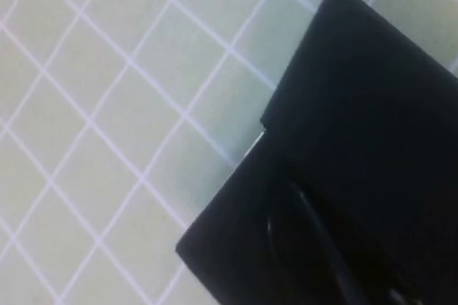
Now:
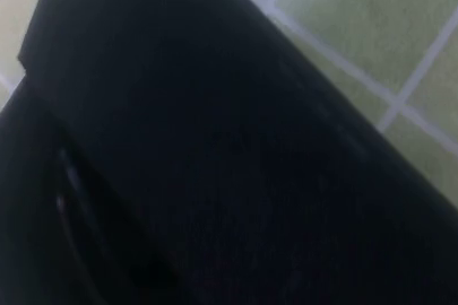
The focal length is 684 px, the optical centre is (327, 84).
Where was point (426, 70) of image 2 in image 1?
out of view
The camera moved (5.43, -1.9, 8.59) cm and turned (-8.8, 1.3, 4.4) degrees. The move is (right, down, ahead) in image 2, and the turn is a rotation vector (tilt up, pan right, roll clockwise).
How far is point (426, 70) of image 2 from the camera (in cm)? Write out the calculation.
Same point in image 1: out of view, so can't triangulate
Depth by eye ≈ 18.3 cm
